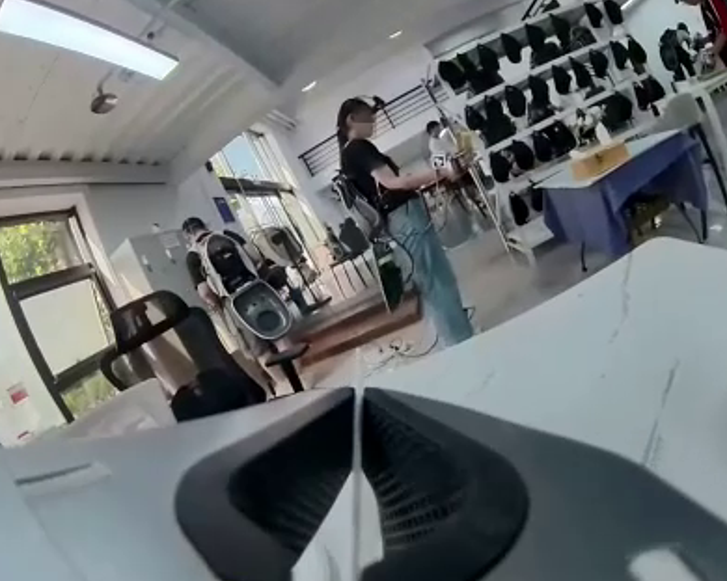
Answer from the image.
* **estimated depth of the point at (213, 207):** 12.2 feet
* **the point at (220, 23) depth value:** 4.7 feet
* **estimated depth of the point at (511, 105):** 5.8 feet
